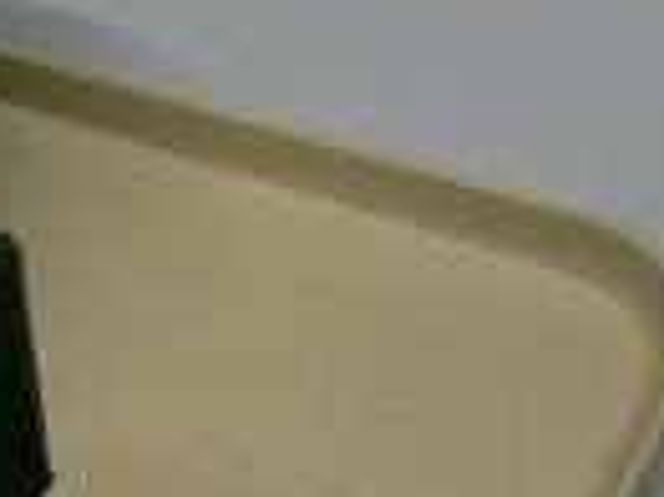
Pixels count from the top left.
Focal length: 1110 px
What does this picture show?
A blurry close-up shows the rounded corner of a beige tray with a raised rim on a pale grey surface, with a dark object at the left edge.
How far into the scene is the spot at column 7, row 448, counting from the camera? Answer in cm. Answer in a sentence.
It's 8.7 centimeters away.
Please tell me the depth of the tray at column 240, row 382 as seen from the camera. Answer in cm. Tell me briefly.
Approximately 26.9 centimeters.
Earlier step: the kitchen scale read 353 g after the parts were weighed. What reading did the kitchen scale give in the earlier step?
The kitchen scale read 353 g.
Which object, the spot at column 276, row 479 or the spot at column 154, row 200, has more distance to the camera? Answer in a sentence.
The spot at column 154, row 200 sits farther back.
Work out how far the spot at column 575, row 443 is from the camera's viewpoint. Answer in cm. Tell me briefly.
Estimated at 24.5 centimeters.
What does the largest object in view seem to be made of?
It seems to be made of smooth plastic.
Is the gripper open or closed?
Can't tell from this view
